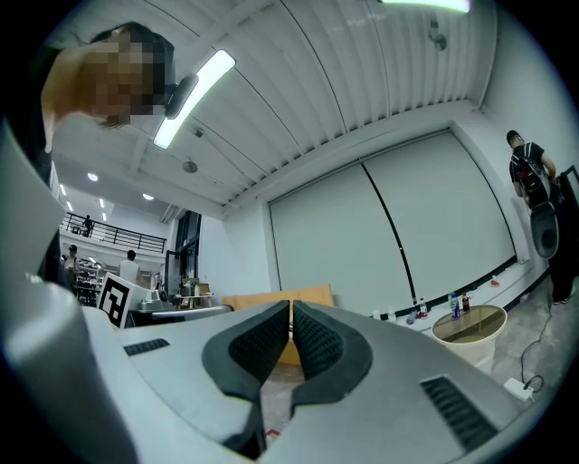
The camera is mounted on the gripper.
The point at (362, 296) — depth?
~144.1 cm
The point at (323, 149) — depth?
~183.2 cm
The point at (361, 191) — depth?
~171.7 cm
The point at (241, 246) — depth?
~240.9 cm
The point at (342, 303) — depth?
~154.5 cm
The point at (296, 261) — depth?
~200.6 cm
